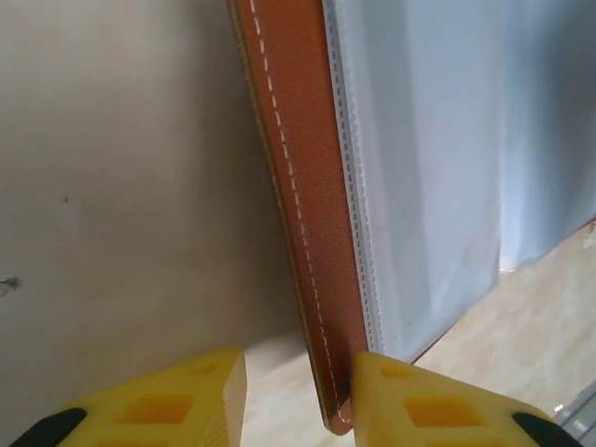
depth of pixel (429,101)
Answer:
96 mm or so.
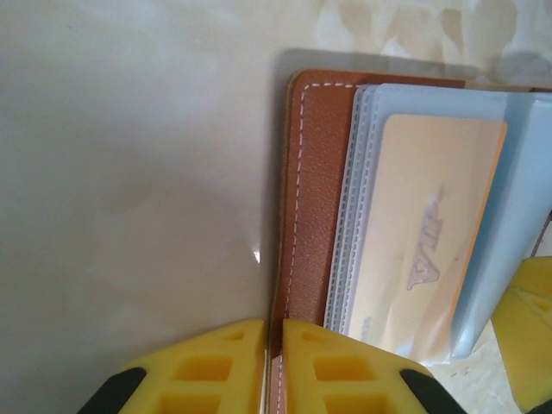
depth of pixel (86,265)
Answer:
63 mm or so.
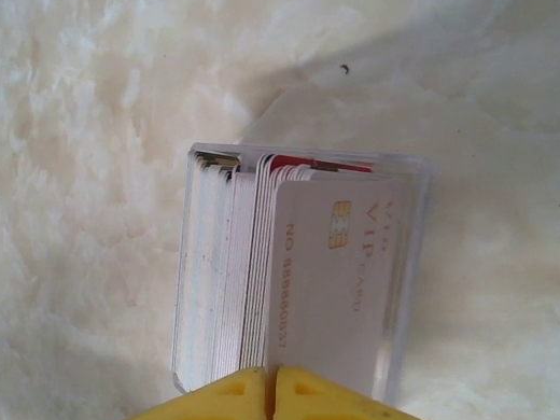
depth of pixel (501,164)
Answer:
144 mm or so.
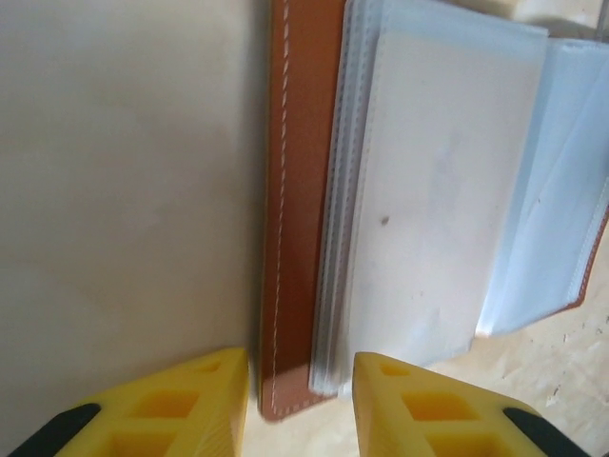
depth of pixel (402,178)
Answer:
90 mm or so.
